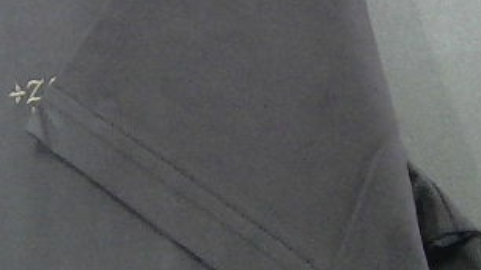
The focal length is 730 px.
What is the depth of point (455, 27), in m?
0.26
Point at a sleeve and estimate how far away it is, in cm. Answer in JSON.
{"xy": [220, 99], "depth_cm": 27.5}
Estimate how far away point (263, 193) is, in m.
0.26
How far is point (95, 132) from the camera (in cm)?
29.0
